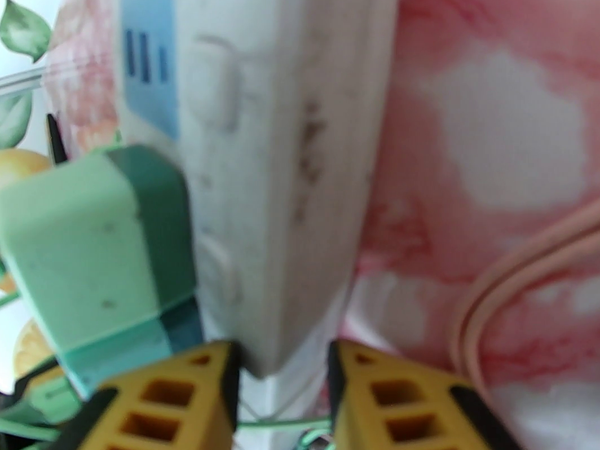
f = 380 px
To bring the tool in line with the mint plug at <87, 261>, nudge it left.
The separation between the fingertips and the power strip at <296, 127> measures 2.6 inches.
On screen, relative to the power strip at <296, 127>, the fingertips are lower.
